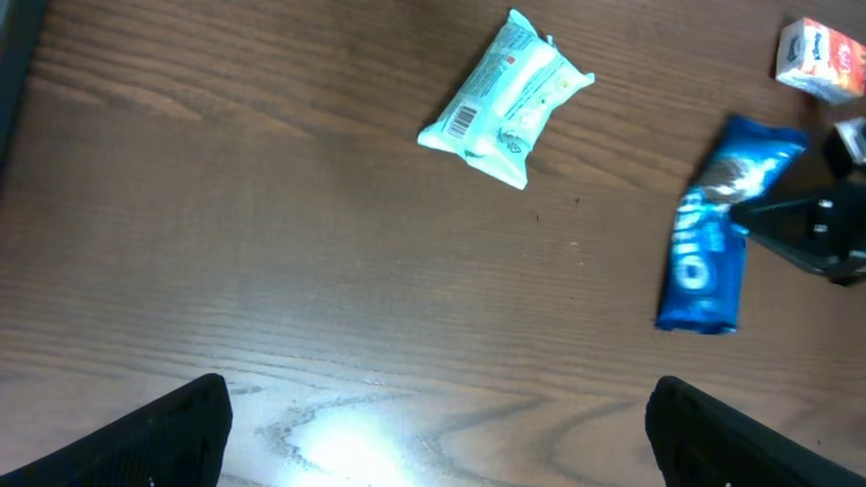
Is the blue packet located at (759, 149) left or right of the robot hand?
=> My answer: right.
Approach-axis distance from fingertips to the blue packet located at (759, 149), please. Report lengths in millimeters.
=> Roughly 305 millimeters.
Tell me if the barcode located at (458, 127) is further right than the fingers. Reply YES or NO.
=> YES
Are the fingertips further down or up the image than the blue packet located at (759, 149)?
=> The fingertips are further down in the image.
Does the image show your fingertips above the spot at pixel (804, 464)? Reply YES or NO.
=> YES.
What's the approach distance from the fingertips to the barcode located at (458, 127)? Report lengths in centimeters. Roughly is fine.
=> 24 centimeters forward.
